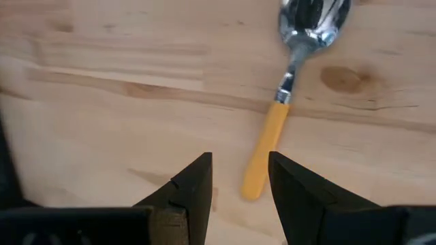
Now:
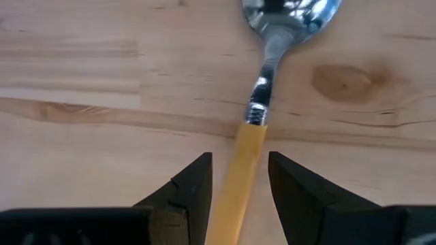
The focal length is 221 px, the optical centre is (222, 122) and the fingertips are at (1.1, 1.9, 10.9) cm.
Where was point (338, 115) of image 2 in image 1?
[336, 100]
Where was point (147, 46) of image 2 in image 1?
[212, 48]
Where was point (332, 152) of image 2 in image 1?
[331, 126]
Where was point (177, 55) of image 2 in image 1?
[232, 55]
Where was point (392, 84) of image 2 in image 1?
[373, 82]
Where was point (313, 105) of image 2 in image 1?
[321, 93]
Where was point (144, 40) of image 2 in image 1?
[211, 44]
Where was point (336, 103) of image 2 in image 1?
[336, 92]
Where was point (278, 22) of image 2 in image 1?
[302, 39]
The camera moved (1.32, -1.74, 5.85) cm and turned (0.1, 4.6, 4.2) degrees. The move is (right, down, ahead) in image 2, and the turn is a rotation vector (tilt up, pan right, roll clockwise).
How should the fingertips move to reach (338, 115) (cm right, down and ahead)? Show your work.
Same point in image 1: (336, 100)
Lens distortion: small
With the camera's turn undone = (336, 100) rotated by (-0.1, -4.6, -4.2) degrees = (313, 94)
Shift in x = 313 − 338 = -25 px
Pixels from centre = 313 − 222 = 91 px
Depth = (focal length × move right − pixels from centre × move ahead) ÷ shift = (221 × 1.32 − 91 × 5.85) ÷ (-25) = (291.72 − 532.35) ÷ (-25) = -240.63 ÷ (-25) = 9.6 cm
Right of the camera = (x − centre x) × depth ÷ focal length = (338 − 222) × 9.6 ÷ 221 = 5.0 cm
Down from the camera = (y − centre y) × depth ÷ focal length = (115 − 122) × 9.6 ÷ 221 = -0.3 cm
From the fingertips = (right, down, depth) − fingertips = (5.0, -0.3, 9.6) − (1.1, 1.9, 10.9) = (3.9, -2.2, -1.3) cm
Between the fingers? no
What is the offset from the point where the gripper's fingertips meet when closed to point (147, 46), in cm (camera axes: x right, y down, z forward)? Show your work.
Same point in image 1: (212, 48)
Lens distortion: small
With the camera's turn undone = (212, 48) rotated by (-0.1, -4.6, -4.2) degrees = (189, 49)
Shift in x = 189 − 147 = 42 px
Pixels from centre = 189 − 222 = -33 px
Depth = (focal length × move right − pixels from centre × move ahead) ÷ shift = (221 × 1.32 − (-33) × 5.85) ÷ 42 = (291.72 − (-193.05)) ÷ 42 = 484.77 ÷ 42 = 11.5 cm
Right of the camera = (x − centre x) × depth ÷ focal length = (147 − 222) × 11.5 ÷ 221 = -3.9 cm
Down from the camera = (y − centre y) × depth ÷ focal length = (46 − 122) × 11.5 ÷ 221 = -4.0 cm
From the fingertips = (right, down, depth) − fingertips = (-3.9, -4.0, 11.5) − (1.1, 1.9, 10.9) = (-5.0, -5.9, 0.6) cm
Between the fingers? no
